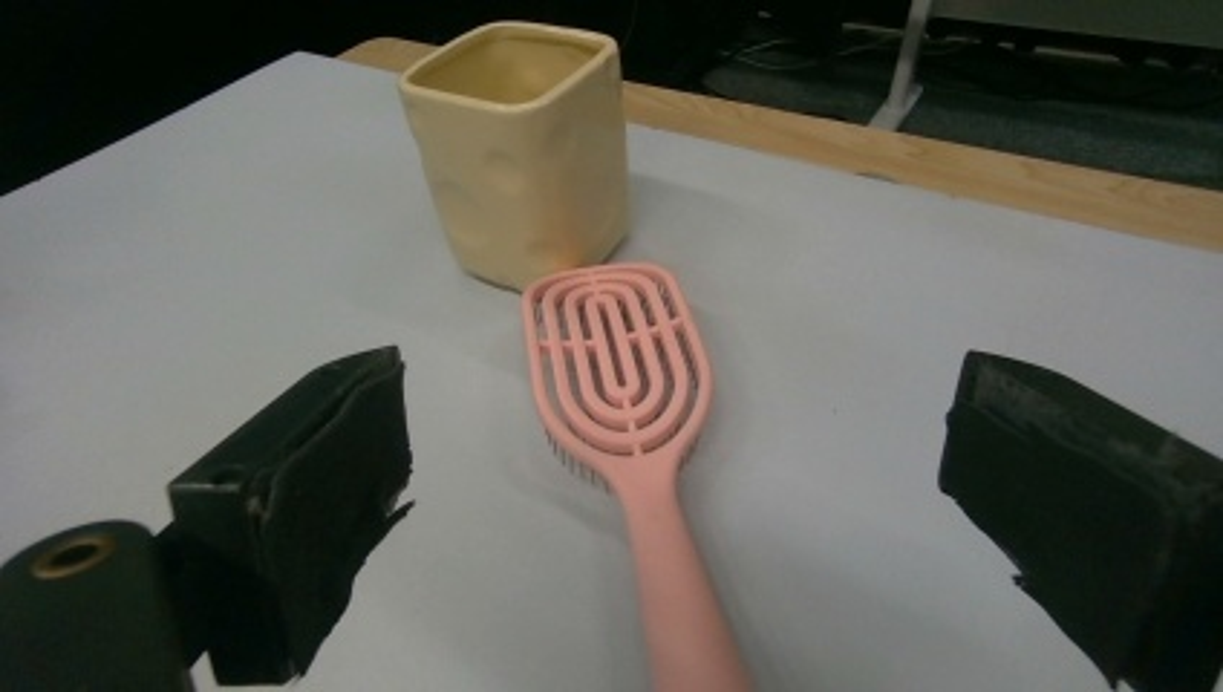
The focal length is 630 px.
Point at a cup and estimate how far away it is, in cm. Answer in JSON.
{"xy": [555, 148], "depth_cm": 26.7}
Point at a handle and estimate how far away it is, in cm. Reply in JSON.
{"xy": [690, 638], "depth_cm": 18.4}
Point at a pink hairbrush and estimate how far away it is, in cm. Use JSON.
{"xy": [621, 379], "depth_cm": 25.5}
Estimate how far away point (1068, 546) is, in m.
0.07
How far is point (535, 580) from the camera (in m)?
0.23
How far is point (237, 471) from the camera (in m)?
0.06
